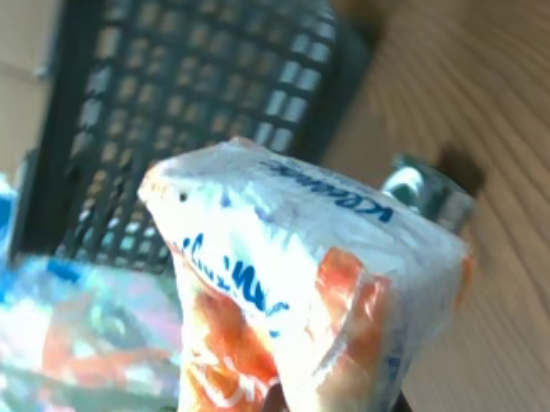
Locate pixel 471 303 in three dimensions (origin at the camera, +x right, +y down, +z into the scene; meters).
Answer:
(0.097, 0.048, 0.260)

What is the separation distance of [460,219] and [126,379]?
3.633 feet

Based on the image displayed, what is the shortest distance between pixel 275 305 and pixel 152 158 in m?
0.514

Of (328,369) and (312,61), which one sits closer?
(328,369)

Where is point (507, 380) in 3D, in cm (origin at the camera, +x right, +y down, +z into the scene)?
(9.7, 7.3, 21.8)

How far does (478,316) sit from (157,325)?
39.73 inches

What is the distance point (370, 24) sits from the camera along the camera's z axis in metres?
0.597

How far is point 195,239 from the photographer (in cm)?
8.3

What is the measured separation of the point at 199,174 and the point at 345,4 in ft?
2.344

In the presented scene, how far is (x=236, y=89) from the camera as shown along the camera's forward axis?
21.05 inches

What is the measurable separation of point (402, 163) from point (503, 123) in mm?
66

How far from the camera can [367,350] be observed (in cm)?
6.4

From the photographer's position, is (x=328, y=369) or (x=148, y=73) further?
(x=148, y=73)

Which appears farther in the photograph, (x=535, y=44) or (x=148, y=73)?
(x=148, y=73)

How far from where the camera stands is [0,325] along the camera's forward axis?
115.0 cm

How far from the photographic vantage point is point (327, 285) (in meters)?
0.065

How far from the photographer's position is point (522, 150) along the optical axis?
0.859ft

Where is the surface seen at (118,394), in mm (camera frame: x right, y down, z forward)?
(-353, 429, 1254)

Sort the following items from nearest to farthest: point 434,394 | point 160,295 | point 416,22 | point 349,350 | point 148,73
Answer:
1. point 349,350
2. point 434,394
3. point 416,22
4. point 148,73
5. point 160,295

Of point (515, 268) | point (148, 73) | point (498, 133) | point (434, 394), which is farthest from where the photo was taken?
point (148, 73)

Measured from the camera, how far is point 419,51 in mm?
436

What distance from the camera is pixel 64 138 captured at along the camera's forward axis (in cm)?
54.1

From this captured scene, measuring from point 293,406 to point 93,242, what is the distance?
23.53 inches
